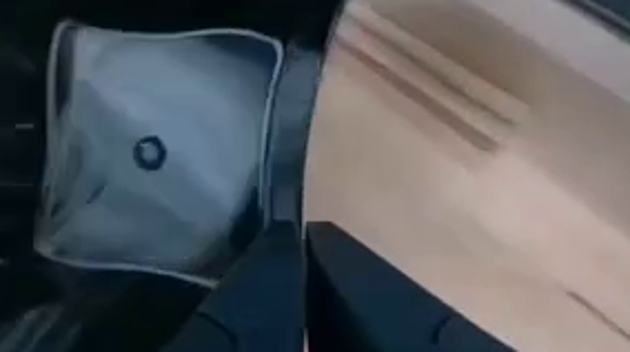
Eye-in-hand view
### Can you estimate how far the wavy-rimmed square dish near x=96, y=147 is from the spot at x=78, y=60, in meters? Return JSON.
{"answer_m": 0.017}

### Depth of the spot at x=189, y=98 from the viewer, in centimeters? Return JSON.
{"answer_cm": 13.2}

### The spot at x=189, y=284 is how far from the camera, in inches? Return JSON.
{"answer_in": 5.2}

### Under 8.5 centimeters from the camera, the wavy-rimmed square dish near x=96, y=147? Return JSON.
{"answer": false}

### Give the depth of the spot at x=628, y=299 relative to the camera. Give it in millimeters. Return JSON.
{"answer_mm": 117}

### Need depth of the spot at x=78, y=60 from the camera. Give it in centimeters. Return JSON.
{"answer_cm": 13.6}

